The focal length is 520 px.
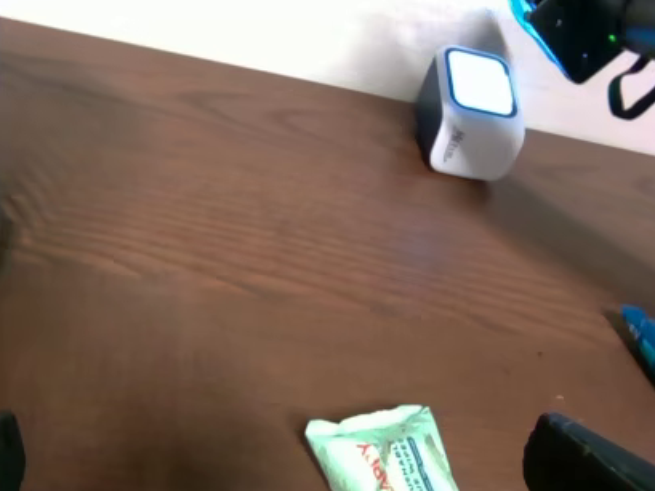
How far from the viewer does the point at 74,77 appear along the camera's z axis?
0.48 m

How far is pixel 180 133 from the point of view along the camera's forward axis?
1.502 feet

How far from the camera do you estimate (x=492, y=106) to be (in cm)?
51.7

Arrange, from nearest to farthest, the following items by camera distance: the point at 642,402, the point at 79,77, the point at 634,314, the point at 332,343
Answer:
the point at 332,343, the point at 642,402, the point at 634,314, the point at 79,77

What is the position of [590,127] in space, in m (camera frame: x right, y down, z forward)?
(0.331, -0.150, 0.702)

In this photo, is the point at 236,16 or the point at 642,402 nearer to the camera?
the point at 642,402

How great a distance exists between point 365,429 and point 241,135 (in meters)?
0.31

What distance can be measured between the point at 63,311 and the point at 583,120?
0.65m

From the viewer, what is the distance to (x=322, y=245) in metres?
0.41

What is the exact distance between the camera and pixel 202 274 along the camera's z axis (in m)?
0.35

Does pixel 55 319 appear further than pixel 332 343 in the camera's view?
No

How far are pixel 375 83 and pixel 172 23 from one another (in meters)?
0.24

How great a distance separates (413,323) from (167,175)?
224 mm

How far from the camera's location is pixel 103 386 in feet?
0.88

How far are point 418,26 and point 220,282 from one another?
0.40 metres

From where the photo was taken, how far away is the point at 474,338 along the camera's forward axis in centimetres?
38.4

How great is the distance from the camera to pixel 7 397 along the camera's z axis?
0.805ft

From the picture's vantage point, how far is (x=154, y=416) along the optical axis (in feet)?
0.87

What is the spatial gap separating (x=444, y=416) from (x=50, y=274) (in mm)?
260

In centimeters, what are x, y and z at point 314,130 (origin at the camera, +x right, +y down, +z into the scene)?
(-1.5, -11.6, 53.0)

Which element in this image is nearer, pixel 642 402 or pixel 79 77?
pixel 642 402

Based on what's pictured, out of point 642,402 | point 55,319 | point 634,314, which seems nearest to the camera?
point 55,319

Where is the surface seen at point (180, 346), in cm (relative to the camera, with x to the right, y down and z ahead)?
(-8.8, 6.0, 30.0)
